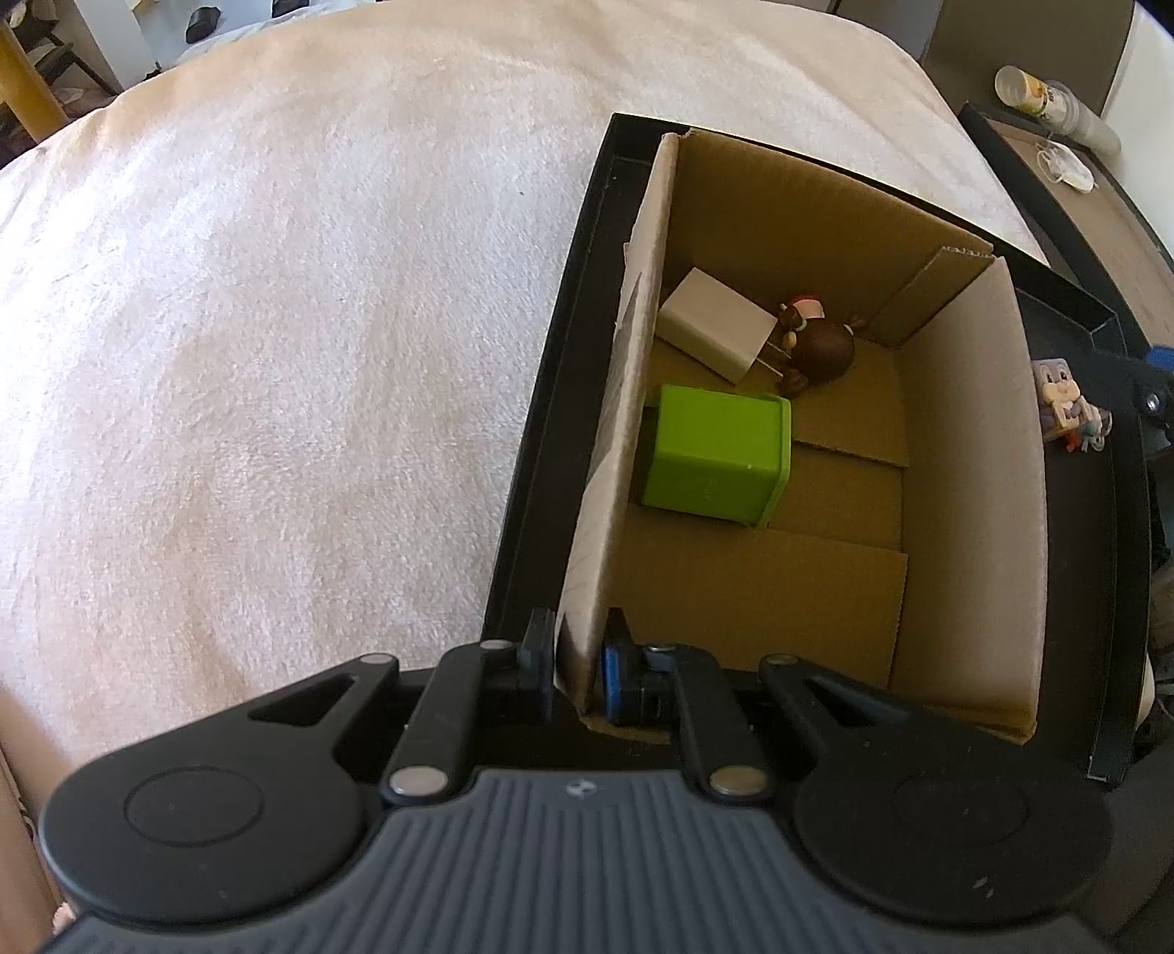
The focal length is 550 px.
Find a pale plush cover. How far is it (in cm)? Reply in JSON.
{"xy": [279, 279], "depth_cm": 25.1}
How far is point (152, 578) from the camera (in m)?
0.20
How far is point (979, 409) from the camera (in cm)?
17.6
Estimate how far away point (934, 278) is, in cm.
19.0
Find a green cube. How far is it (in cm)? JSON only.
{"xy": [719, 448], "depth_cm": 18.3}
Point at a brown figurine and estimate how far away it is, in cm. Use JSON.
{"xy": [813, 349], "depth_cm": 21.9}
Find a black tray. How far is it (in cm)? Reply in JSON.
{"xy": [572, 362], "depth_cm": 23.8}
